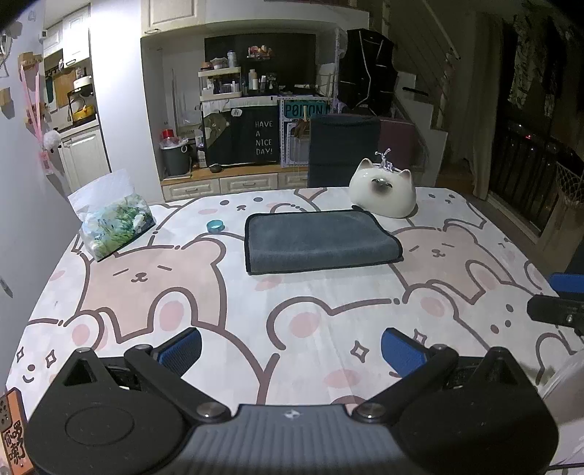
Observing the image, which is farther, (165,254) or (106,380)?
(165,254)

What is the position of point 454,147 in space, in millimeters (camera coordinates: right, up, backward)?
(1914, 1400, -2556)

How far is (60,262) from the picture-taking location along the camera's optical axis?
1.637ft

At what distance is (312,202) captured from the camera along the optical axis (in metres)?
0.686

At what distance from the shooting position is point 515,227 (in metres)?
2.089

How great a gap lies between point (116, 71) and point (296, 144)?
160.4 cm

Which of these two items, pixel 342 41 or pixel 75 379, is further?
pixel 342 41

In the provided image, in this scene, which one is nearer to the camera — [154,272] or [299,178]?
[154,272]

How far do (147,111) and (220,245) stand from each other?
5.994 ft

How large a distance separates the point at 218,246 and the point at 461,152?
10.774 ft

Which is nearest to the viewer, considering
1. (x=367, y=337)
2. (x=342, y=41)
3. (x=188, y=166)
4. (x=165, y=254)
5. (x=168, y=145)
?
(x=367, y=337)

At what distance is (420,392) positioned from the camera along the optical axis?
67mm

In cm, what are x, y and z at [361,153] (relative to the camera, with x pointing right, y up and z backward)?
(36.9, 59.6, -131.3)

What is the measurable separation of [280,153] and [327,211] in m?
1.714

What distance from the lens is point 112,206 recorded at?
0.517 meters

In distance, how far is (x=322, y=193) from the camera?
2.375ft

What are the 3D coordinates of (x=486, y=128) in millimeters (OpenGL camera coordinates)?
(2144, 1516, -2121)

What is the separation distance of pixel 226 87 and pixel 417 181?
1944 millimetres

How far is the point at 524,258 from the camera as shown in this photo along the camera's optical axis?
531 mm

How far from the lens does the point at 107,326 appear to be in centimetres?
38.0

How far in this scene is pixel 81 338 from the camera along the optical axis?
35.4 centimetres

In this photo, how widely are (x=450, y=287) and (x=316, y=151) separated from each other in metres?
1.014

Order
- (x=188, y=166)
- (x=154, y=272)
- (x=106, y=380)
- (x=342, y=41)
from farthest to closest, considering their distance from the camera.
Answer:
(x=188, y=166) → (x=342, y=41) → (x=154, y=272) → (x=106, y=380)
